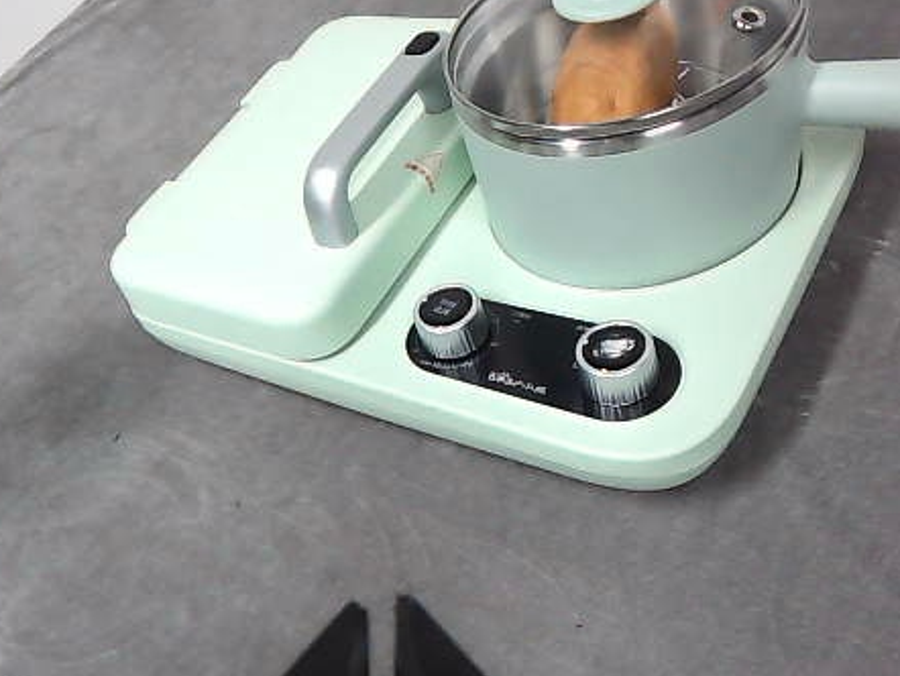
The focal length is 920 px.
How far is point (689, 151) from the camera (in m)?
0.38
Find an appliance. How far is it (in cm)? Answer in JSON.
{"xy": [404, 251], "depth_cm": 48.0}
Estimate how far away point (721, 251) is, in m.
0.42
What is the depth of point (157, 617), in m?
0.47
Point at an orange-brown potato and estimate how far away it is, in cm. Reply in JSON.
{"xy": [620, 64], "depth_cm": 40.7}
